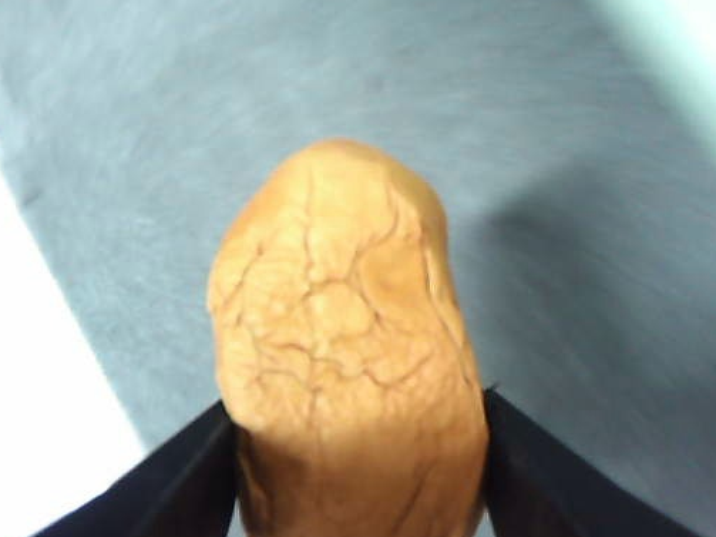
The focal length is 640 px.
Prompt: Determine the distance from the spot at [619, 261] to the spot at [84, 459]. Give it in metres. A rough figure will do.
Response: 0.20 metres

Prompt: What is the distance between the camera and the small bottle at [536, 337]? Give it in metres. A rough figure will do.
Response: not in view

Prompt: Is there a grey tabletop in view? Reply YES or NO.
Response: YES

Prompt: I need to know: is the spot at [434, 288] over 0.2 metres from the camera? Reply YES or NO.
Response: NO

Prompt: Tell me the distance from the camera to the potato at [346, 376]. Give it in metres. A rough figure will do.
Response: 0.10 metres

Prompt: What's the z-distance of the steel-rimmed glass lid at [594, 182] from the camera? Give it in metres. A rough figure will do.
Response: not in this picture

